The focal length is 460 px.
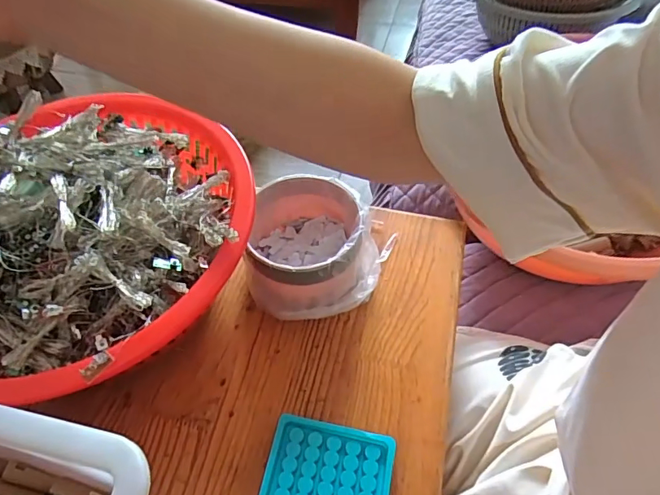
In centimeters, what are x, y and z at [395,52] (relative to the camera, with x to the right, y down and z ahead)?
(28.1, -83.6, 200.5)

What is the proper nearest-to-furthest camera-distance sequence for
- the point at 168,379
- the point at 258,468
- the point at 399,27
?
1. the point at 258,468
2. the point at 168,379
3. the point at 399,27

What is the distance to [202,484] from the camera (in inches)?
14.73

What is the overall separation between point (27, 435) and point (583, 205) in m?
0.364

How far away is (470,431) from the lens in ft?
1.417

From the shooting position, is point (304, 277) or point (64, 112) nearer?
point (304, 277)

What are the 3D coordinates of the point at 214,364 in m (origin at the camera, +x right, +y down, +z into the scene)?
(-0.110, 0.110, 0.434)

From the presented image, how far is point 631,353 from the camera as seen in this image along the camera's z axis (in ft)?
0.861

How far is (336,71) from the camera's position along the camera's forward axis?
0.264 m

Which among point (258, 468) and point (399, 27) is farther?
point (399, 27)

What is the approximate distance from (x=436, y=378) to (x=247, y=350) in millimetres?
177

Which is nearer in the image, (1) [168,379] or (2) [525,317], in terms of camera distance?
(1) [168,379]

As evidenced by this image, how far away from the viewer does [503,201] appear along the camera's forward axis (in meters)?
0.282

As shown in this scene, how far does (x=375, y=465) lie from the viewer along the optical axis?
14.41 inches

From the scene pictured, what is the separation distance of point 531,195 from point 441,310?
213 millimetres

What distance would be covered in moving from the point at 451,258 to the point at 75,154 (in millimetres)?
376

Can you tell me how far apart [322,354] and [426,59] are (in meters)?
0.724

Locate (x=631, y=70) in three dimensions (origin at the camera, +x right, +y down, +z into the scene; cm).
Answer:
(13.1, -7.7, 20.8)

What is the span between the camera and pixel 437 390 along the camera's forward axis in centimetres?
41.6

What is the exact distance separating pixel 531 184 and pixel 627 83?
70 millimetres

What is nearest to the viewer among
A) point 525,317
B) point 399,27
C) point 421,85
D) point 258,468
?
point 421,85

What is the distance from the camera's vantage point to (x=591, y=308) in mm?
561

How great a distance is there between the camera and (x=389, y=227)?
0.525 m
